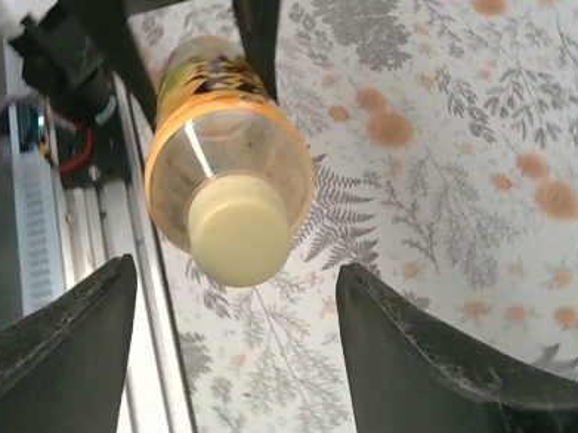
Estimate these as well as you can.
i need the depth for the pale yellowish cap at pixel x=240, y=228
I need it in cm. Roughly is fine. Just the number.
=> 16
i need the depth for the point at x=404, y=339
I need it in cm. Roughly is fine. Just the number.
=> 9
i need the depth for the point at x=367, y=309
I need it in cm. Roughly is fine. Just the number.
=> 12
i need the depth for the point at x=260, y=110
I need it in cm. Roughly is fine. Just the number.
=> 20
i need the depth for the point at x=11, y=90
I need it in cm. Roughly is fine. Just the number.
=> 63
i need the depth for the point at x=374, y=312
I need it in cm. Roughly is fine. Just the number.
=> 11
